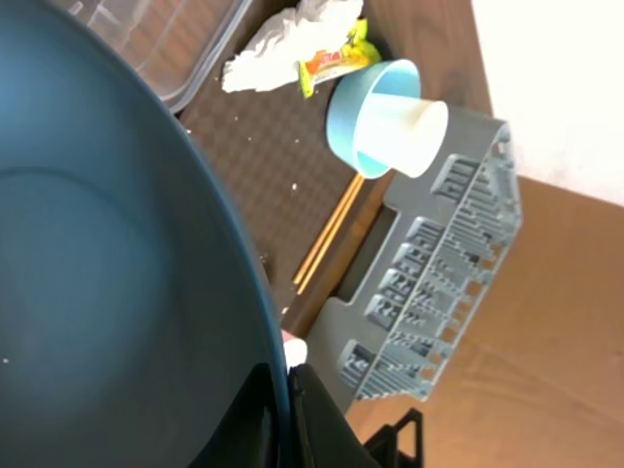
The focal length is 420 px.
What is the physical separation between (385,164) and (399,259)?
7.32 inches

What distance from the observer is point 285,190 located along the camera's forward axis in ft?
1.39

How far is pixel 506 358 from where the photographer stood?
38.26 inches

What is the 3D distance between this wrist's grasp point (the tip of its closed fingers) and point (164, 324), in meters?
0.05

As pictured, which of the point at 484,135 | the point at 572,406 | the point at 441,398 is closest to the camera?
the point at 484,135

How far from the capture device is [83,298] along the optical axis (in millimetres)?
131

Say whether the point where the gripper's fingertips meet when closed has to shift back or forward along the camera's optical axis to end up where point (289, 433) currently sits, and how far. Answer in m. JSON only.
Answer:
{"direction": "back", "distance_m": 0.021}

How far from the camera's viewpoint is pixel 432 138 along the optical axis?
438 millimetres

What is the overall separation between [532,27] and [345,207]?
1.151ft

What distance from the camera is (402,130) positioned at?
39.8cm

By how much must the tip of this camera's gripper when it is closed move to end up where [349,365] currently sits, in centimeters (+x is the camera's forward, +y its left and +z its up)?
(47.8, -5.7, -14.3)

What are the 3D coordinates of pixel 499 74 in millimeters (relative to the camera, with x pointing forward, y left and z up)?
(710, -303, 259)

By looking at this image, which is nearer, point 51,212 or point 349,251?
point 51,212

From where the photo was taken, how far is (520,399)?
0.94 meters

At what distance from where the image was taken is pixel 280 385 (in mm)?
77

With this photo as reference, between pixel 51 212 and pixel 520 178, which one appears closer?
pixel 51 212

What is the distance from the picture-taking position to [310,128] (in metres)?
0.41

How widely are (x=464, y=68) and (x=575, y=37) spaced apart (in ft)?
0.45

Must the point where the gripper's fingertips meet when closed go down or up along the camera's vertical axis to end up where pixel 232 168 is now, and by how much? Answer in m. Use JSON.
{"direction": "up", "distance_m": 0.089}

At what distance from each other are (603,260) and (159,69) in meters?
1.01

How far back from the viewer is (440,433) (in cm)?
98.2

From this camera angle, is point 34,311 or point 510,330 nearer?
point 34,311

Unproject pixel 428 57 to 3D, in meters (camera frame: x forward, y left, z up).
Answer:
(0.548, -0.146, 0.223)

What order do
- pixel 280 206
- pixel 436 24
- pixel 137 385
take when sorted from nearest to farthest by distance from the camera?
pixel 137 385 < pixel 280 206 < pixel 436 24

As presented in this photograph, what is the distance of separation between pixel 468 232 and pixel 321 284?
1.120 ft

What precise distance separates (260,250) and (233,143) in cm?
12.6

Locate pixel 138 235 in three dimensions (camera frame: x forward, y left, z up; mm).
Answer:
(124, 53, -1)
